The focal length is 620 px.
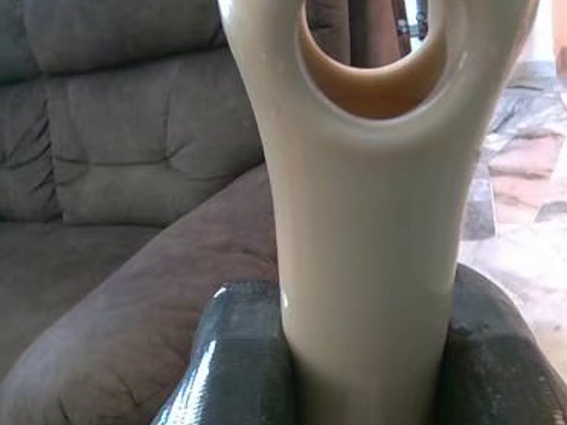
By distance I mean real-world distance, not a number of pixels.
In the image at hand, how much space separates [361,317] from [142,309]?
2.396 feet

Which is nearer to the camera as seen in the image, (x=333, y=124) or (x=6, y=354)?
(x=333, y=124)

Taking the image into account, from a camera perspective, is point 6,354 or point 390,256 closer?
point 390,256

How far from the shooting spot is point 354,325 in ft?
0.223

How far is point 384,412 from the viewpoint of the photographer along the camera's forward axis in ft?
0.242

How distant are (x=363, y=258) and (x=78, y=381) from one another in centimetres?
66.3

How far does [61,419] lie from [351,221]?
67.2 cm

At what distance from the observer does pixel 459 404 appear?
0.064 metres

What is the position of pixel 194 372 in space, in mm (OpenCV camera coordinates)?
(-10, 18, 69)

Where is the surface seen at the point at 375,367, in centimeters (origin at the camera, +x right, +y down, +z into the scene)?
(1.1, 1.8, 7.1)

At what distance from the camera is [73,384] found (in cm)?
66.3

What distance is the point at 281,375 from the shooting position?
67 mm

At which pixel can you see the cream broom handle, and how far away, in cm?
[366,207], 6.2 cm

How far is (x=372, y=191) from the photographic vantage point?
0.061 meters

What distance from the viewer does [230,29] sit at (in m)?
0.064

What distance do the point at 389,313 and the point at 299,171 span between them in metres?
0.018

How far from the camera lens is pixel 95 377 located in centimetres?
66.0
